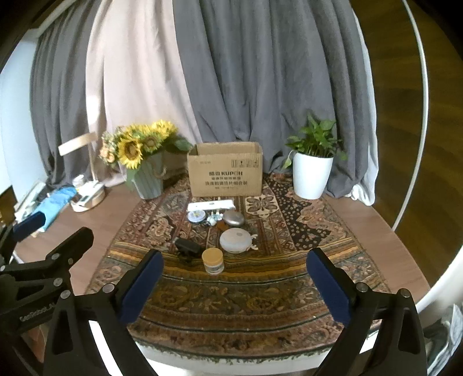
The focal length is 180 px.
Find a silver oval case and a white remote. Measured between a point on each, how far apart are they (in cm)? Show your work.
Silver oval case: at (233, 218), depth ~ 45.6 cm
White remote: at (211, 206), depth ~ 52.9 cm
Difference in the image plane ~ 7.4 cm
Depth difference = 52.9 - 45.6 = 7.3 cm
Distance = sqrt(difference in the image plane**2 + depth difference**2) = sqrt(7.4**2 + 7.3**2) = 10.4 cm
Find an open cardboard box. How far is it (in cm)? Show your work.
Pixel: (225, 173)
Edges: (188, 170), (262, 168)
Apparent size = sqrt((262 - 188)**2 + (170 - 168)**2) = 74 px
True size ~ 23.2 cm
Distance = focal length * true size / apparent size = 180 * 23.2 / 74 = 56.4 cm
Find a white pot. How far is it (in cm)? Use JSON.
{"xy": [312, 171], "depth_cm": 51.4}
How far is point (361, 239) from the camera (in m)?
0.39
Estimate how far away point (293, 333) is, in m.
0.21
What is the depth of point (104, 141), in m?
0.45
